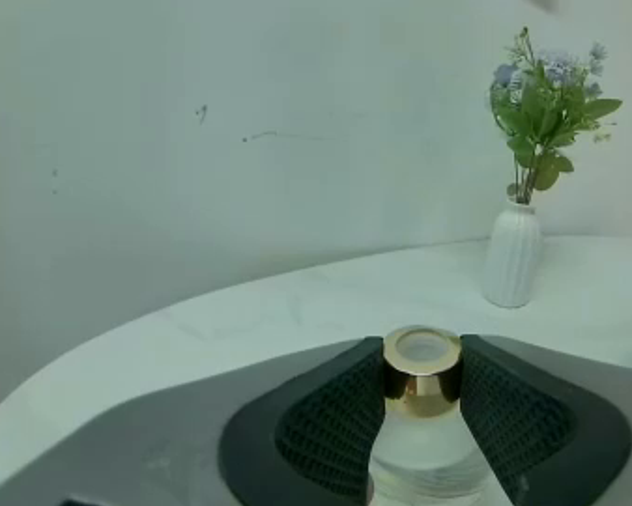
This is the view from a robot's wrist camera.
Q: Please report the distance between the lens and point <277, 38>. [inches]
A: Roughly 11.9 in.
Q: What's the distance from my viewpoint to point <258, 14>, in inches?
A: It's 11.3 in away.
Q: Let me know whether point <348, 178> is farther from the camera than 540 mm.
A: No
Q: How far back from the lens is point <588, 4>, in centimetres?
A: Roughly 24.6 cm from the viewpoint.
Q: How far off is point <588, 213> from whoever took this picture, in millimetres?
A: Estimated at 443 mm.
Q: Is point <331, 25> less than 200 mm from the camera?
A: No
